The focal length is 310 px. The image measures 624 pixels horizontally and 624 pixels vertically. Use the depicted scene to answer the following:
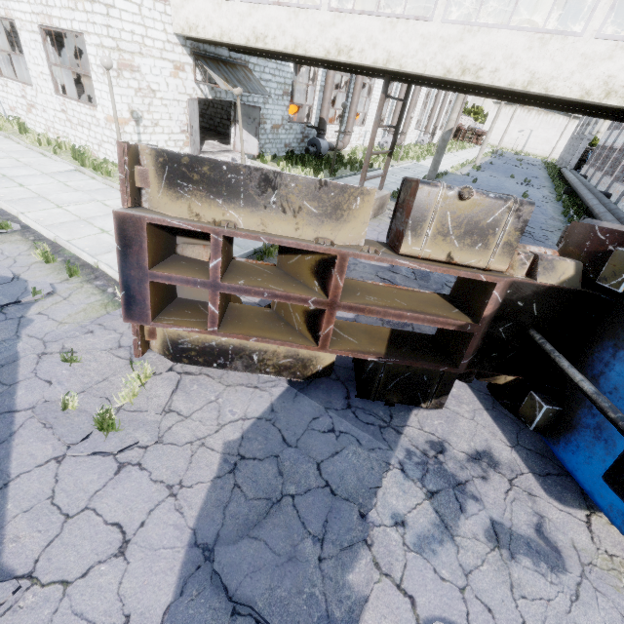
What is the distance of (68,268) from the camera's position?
19.4 ft

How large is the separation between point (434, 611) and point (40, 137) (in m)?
18.2

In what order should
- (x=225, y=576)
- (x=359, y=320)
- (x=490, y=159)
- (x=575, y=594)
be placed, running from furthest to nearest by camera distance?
(x=490, y=159) → (x=359, y=320) → (x=575, y=594) → (x=225, y=576)

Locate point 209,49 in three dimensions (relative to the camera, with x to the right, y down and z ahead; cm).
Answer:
(-423, -1081, 1284)

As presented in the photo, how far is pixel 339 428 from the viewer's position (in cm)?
432

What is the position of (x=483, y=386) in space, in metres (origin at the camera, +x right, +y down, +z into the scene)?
(3.02, 1.32, 5.50)

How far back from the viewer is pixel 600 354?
384 cm

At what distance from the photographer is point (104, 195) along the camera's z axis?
9.60 metres

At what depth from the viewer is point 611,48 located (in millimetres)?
6316

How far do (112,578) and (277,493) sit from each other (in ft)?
5.19

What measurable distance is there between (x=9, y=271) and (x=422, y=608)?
26.3ft

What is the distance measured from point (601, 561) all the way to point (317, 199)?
17.0 feet

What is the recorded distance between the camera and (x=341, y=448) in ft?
13.4

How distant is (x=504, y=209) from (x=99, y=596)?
5428 mm

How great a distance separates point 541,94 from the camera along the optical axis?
7.30 metres

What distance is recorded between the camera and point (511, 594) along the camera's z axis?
3.11 metres

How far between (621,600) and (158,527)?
4.79 metres

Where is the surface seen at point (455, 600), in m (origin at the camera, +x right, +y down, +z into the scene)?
(1.38, 2.77, 3.00)

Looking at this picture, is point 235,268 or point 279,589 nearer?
point 279,589

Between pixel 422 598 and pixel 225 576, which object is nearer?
pixel 225 576

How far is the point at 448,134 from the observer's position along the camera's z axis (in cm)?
1725

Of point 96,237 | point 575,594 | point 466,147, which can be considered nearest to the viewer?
point 575,594

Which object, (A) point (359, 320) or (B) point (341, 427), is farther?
(A) point (359, 320)
